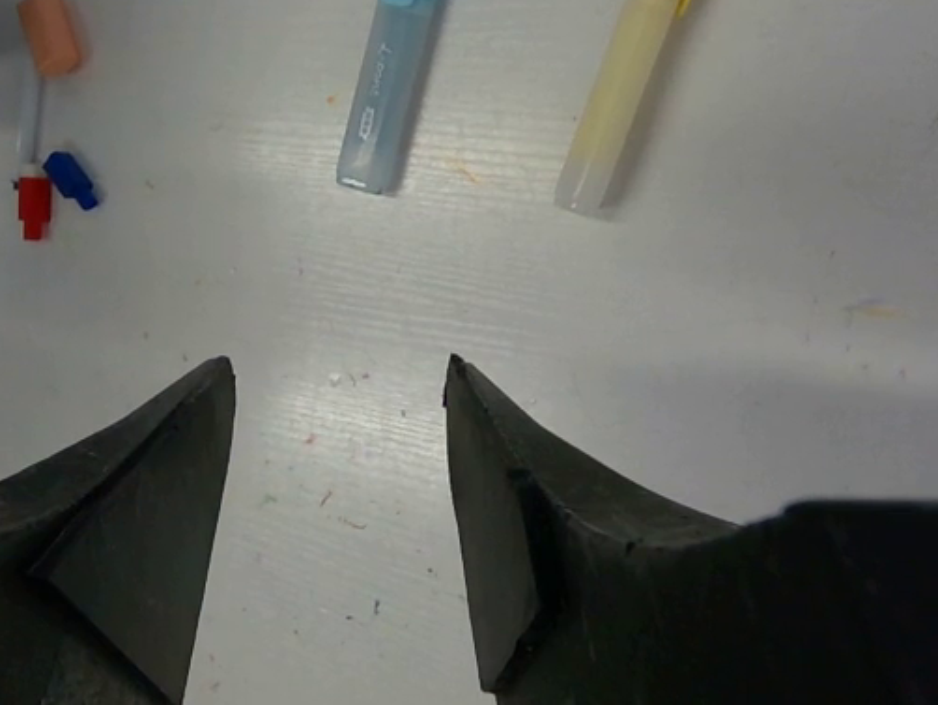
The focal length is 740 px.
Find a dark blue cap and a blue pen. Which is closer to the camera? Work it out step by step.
Dark blue cap: pixel (71, 178), depth ~ 37.3 cm
Blue pen: pixel (389, 45), depth ~ 29.0 cm
Compare the depths: 29.0 < 37.3
Closer to the camera: blue pen
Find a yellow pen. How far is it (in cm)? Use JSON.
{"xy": [645, 38], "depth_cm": 24.4}
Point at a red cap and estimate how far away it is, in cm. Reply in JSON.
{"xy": [32, 206], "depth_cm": 38.9}
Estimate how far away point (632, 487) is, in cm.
8.3
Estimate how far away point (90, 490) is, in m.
0.08
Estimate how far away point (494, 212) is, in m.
0.29
